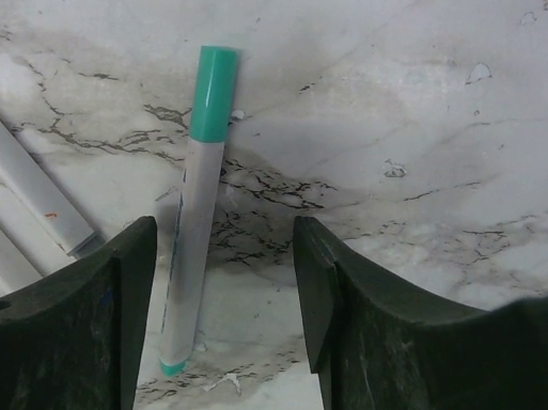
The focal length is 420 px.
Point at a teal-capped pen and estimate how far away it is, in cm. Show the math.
Location: (194, 235)
Endpoints: (179, 209), (212, 213)
Size in pixels = √((212 - 179)² + (213 - 209)²) = 33 px
True size ≈ 1.2 cm
Depth = focal length × true size / size in pixels = 420 × 1.2 / 33 = 15.3 cm
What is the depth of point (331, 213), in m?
0.15
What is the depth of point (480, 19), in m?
0.13
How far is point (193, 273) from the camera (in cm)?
15.4
